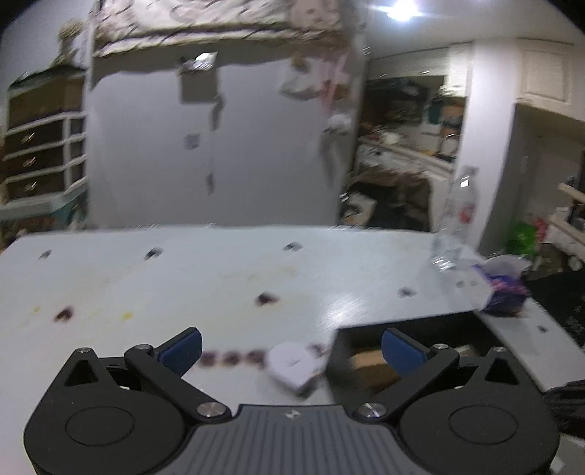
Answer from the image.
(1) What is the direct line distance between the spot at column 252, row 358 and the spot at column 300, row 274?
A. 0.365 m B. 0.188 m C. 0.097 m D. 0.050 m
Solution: B
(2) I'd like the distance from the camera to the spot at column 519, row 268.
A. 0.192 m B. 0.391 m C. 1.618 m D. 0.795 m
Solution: B
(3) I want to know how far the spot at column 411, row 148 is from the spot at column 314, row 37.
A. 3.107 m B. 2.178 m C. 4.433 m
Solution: B
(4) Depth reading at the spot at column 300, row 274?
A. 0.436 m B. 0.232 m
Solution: A
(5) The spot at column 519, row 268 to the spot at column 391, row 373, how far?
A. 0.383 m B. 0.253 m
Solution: A
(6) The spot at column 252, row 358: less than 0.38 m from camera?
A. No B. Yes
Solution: B
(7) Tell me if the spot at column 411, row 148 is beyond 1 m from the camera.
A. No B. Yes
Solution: B
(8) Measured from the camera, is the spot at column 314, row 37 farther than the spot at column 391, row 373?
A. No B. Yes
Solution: B
